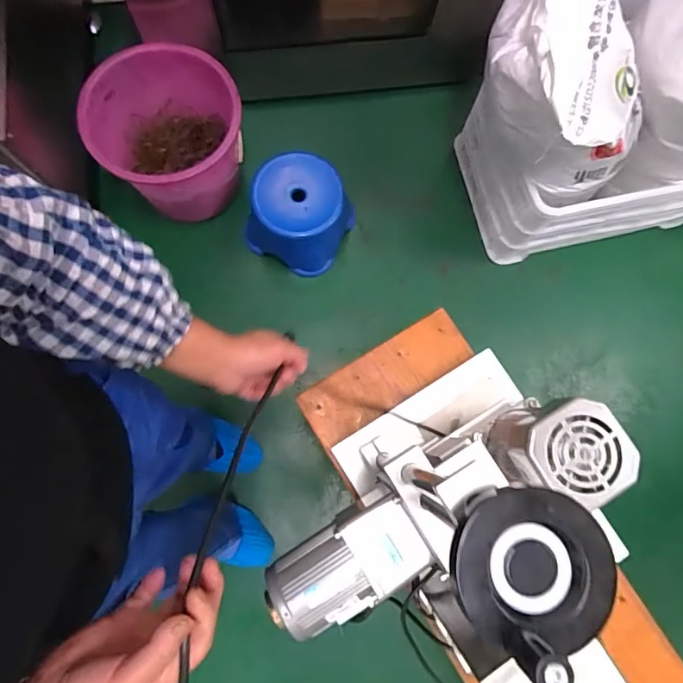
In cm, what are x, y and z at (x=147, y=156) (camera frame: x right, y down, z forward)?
(-51.3, -48.9, 128.8)

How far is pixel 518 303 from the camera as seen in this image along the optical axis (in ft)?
4.36

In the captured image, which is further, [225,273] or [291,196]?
[225,273]

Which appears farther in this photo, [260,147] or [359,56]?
[260,147]

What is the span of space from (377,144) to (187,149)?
0.59 meters

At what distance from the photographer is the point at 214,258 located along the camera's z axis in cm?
138.1

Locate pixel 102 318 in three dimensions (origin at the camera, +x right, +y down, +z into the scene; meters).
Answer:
(-0.196, -0.019, 0.402)

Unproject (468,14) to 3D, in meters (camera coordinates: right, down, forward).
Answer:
(0.317, -0.816, 1.212)

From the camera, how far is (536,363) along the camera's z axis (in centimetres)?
129.9

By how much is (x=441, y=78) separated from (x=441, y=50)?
122 mm

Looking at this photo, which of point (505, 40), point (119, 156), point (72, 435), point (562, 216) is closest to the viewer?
point (72, 435)

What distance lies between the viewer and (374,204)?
58.92 inches

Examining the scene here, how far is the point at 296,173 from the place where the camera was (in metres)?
1.21

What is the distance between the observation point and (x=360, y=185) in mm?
1515

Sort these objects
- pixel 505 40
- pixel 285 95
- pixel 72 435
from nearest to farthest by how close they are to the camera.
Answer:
pixel 72 435, pixel 505 40, pixel 285 95

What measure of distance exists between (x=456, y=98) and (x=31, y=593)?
157.7 cm

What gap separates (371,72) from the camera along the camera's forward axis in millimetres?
1395

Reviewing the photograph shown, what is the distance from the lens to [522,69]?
34.40 inches

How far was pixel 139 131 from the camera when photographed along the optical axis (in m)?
1.30

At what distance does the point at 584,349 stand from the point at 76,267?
50.45 inches

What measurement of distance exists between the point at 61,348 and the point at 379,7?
152.4 centimetres

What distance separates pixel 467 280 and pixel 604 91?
23.48 inches
